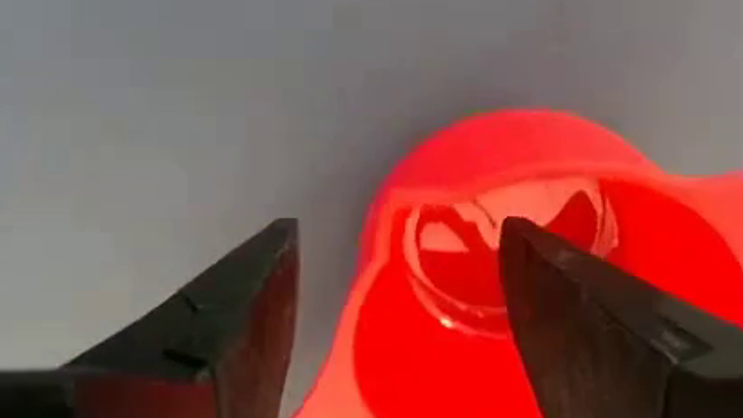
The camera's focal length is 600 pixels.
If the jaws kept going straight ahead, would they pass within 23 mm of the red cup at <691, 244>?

Nope

